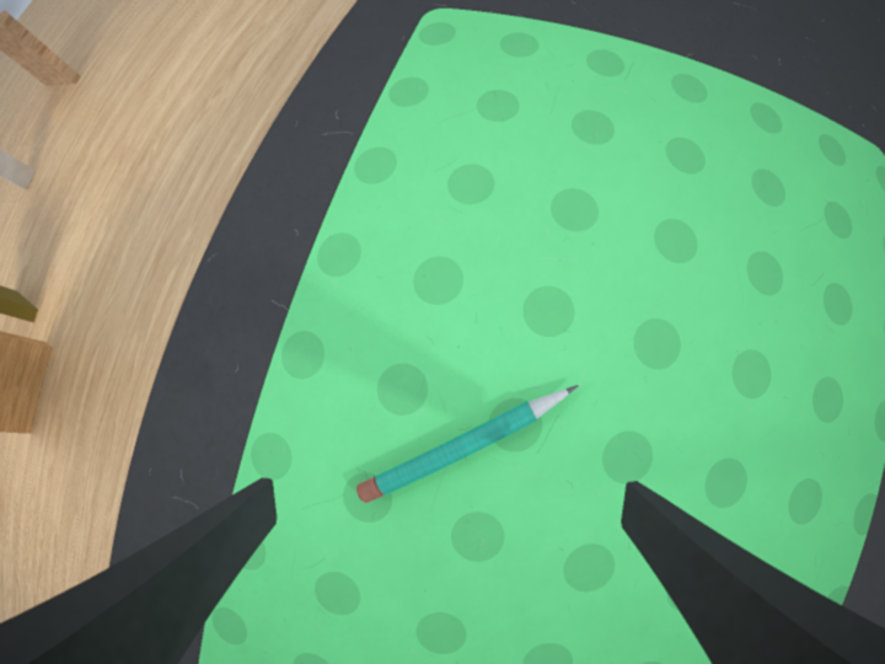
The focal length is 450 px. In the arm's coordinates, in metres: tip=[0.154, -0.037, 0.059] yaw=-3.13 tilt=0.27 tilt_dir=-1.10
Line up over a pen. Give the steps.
Pen: pixel (459, 446)
Where the gripper would land: (465, 484)
Offset right in the image ~ -0.002 m
Offset up in the image ~ 0.016 m
Image right, in the arm's axes = (cos(yaw), sin(yaw)) = (cos(-3.13), sin(-3.13)) = (-1.000, -0.012)
Image up, in the arm's axes = (-sin(yaw), cos(yaw)) = (0.012, -1.000)
Move = offset right * image right + offset up * image up = -0.002 * (-1.000, -0.012) + 0.016 * (0.012, -1.000) = (0.002, -0.016) m
Goal = tip + move = (0.154, -0.037) + (0.002, -0.016) = (0.156, -0.053) m
Length of the move = sqrt(0.002**2 + (-0.016)**2) = 0.016 m
Lined up before moving (within 0.02 m)? 0.016 < 0.02, so yes
